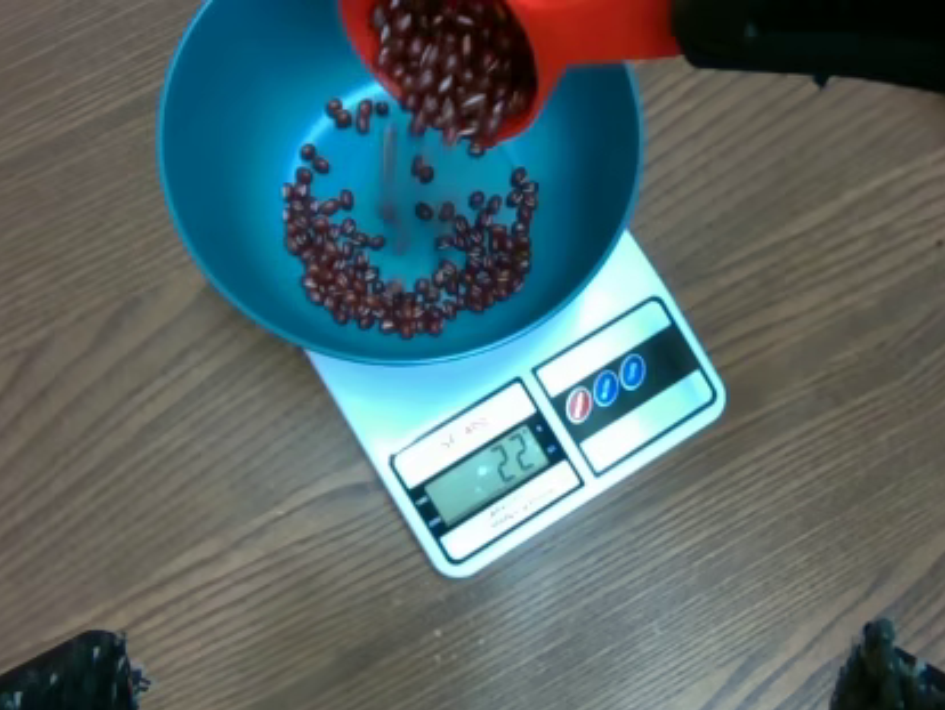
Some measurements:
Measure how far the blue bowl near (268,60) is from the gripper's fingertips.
27.5 cm.

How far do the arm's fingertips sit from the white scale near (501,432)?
22.9 cm.

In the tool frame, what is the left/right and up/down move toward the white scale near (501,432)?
0.2 cm right and 7.8 cm down.

